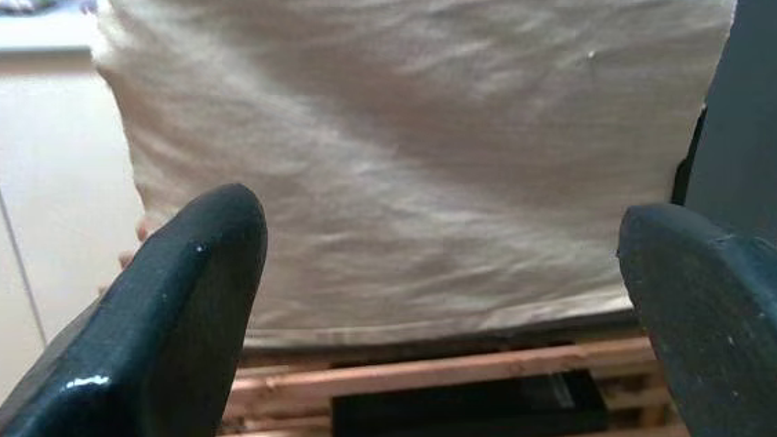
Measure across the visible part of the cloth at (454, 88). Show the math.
Real span ≈ 31.6 cm
Opposite edges: (112, 88), (707, 88)
Apparent span = 707 - 112 = 595 px
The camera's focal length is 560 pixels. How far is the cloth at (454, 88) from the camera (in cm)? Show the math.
Depth = focal length * real span / apparent span = 560 * 31.6 / 595 = 29.7 cm
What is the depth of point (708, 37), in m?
0.289
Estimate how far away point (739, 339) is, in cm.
6.8
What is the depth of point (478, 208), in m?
0.334
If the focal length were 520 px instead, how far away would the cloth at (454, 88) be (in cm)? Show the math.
Depth = focal length * real span / apparent span = 520 * 31.6 / 595 = 27.6 cm
